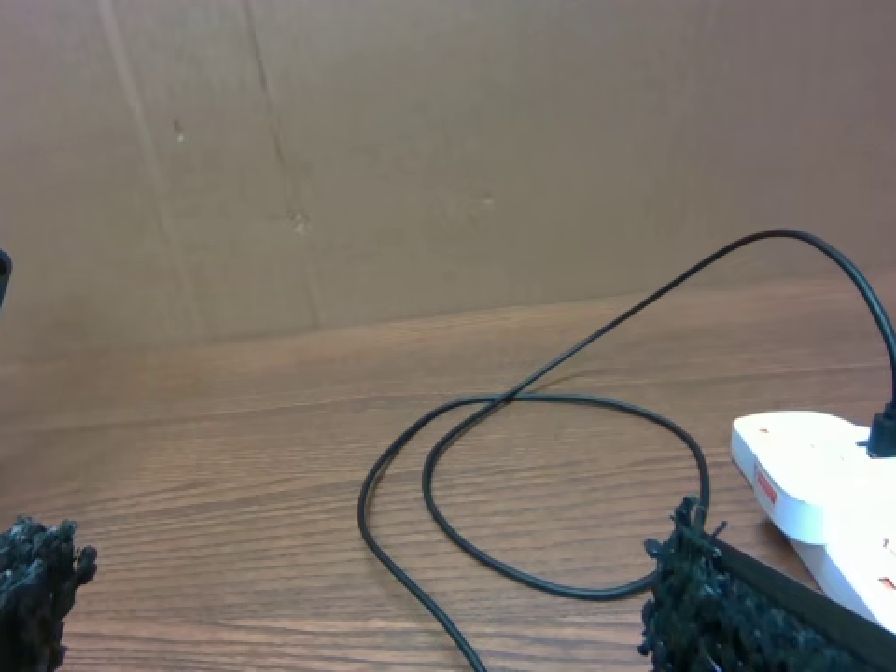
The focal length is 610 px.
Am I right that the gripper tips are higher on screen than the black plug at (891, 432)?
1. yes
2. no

2

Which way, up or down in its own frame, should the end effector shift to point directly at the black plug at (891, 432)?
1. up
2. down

2

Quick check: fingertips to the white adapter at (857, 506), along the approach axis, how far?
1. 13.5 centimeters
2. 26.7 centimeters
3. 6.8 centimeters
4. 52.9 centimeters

1

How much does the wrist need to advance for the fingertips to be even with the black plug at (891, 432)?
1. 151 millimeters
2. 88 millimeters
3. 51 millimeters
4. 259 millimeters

1

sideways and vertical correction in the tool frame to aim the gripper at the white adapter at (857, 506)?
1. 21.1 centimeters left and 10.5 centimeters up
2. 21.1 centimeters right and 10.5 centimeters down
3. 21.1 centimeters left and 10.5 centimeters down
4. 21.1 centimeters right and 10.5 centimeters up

2

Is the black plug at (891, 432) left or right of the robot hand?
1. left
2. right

2

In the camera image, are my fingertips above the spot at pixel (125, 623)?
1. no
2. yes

2

